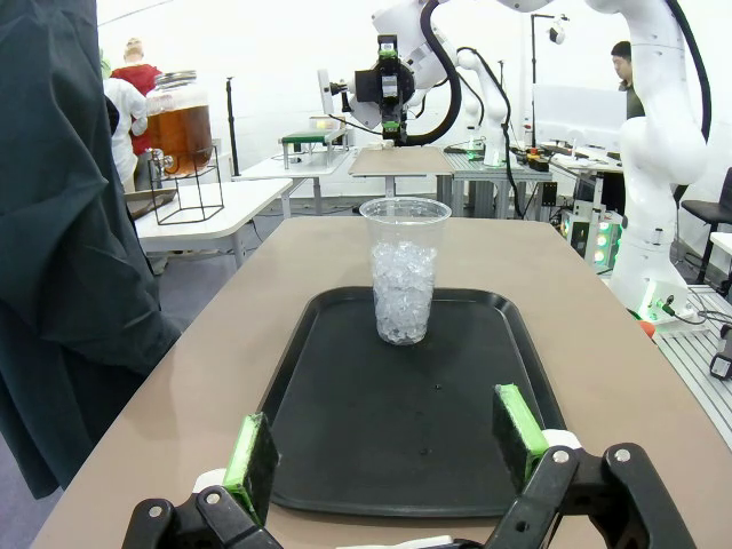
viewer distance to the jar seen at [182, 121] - 0.85m
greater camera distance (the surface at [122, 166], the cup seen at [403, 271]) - The surface at [122, 166]
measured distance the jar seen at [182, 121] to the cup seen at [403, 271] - 0.74m
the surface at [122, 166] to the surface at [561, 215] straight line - 2.87m
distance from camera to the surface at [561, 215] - 2.48m
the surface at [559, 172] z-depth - 2.73m
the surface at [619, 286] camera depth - 0.73m
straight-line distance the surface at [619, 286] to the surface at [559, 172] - 2.33m
